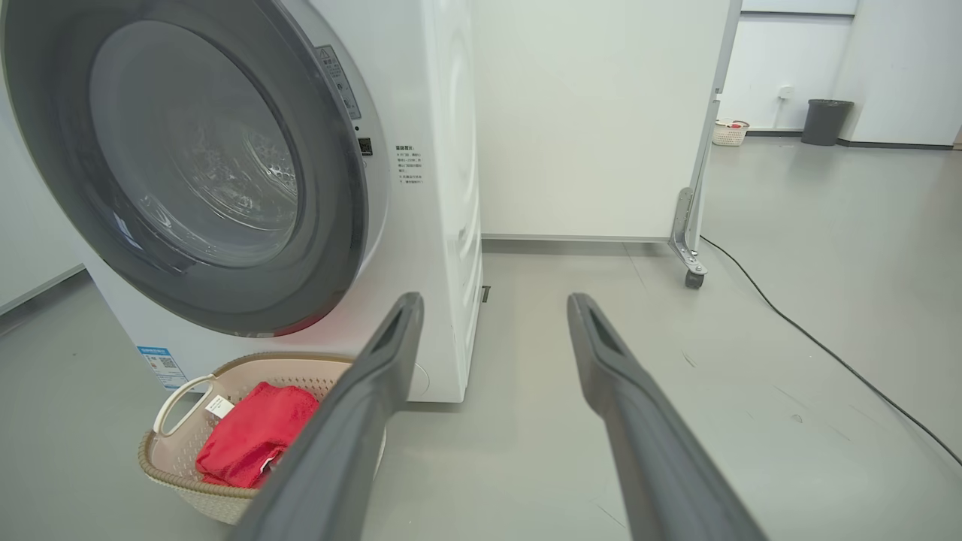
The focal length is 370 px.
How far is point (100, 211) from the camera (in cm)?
46.8
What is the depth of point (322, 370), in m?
0.576
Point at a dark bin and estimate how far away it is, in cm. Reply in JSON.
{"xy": [825, 122], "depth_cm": 262.8}
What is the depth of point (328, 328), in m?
0.549
